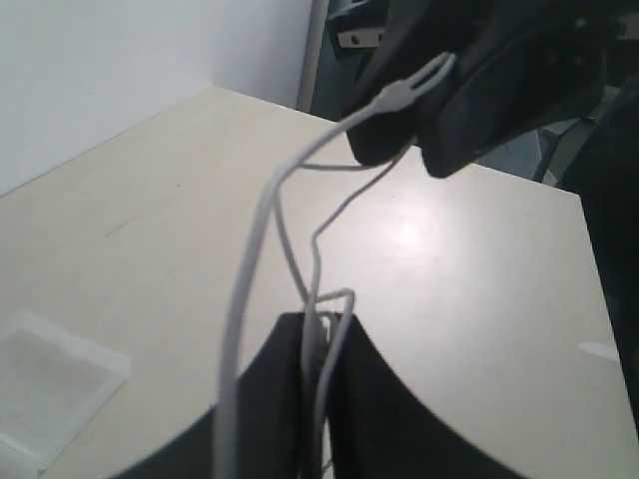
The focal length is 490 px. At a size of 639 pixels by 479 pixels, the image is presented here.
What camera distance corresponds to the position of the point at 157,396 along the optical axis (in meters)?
0.392

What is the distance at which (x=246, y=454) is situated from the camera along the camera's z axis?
0.206ft

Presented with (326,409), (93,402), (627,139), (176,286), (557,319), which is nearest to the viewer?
(326,409)

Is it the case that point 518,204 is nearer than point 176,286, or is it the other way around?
point 176,286

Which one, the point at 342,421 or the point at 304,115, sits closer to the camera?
the point at 342,421

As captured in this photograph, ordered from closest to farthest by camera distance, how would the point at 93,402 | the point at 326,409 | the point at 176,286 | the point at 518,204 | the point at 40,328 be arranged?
the point at 326,409 < the point at 93,402 < the point at 40,328 < the point at 176,286 < the point at 518,204

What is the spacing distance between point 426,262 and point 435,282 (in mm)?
35

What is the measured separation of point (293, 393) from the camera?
84 millimetres

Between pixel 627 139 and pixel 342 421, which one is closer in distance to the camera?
pixel 342 421

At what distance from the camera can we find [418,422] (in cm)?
7.4

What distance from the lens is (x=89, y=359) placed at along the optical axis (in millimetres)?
409

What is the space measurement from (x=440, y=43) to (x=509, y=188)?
2.310ft

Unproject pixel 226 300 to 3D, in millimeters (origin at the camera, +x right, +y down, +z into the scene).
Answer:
(-92, 83, 490)

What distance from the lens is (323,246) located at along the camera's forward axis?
0.591 metres

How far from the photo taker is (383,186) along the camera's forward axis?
743 millimetres

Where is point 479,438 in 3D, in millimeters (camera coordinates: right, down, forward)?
(134, 184, 412)

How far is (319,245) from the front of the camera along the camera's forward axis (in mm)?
590

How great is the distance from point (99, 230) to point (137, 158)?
17.0cm

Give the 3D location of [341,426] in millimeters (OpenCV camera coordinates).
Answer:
(3, 30, 71)

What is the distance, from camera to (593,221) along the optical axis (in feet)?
3.497

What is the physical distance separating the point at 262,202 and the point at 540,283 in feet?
1.172

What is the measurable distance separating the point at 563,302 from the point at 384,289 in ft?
0.715

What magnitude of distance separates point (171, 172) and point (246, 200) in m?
0.114
